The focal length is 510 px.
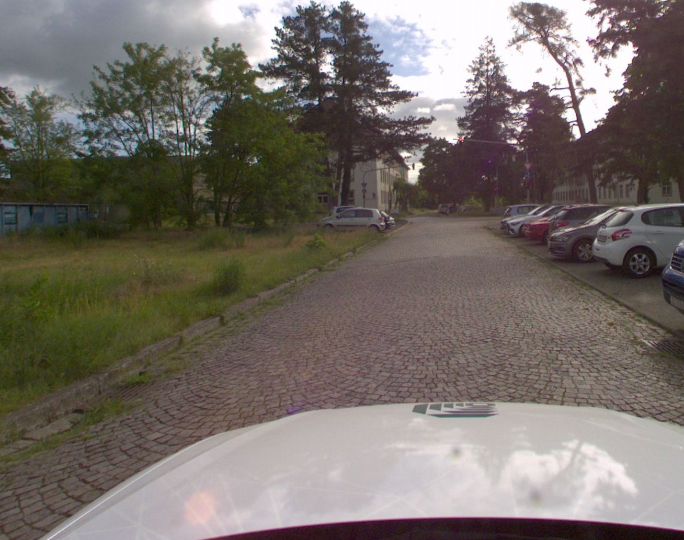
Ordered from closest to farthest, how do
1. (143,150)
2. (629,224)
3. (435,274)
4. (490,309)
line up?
(490,309)
(629,224)
(435,274)
(143,150)

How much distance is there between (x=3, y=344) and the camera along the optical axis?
622 centimetres

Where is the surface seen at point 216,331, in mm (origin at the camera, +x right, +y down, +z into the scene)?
(-1587, 780, 7475)

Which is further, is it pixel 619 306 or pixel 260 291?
pixel 260 291

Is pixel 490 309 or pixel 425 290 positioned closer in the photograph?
pixel 490 309

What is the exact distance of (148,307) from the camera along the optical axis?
24.9 ft

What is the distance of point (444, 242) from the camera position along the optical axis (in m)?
20.0

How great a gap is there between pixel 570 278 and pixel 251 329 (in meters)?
6.57

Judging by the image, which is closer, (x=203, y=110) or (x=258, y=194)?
(x=258, y=194)

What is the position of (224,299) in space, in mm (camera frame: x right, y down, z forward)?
(-1761, 431, 8759)

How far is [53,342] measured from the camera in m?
5.63

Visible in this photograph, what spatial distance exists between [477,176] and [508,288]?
208 ft

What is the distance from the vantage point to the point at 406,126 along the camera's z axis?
48.1m

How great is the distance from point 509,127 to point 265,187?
5077 cm

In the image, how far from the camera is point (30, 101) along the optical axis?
57.1 m

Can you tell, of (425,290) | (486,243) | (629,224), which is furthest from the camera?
(486,243)

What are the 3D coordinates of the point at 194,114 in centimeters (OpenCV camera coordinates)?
(-703, -766, 2647)

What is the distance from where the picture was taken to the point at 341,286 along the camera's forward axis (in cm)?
1040

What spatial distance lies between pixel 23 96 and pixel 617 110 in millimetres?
54740

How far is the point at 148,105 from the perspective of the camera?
88.9 feet

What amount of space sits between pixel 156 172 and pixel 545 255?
19.4 meters

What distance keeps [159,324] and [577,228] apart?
999cm

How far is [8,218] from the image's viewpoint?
24.2 m
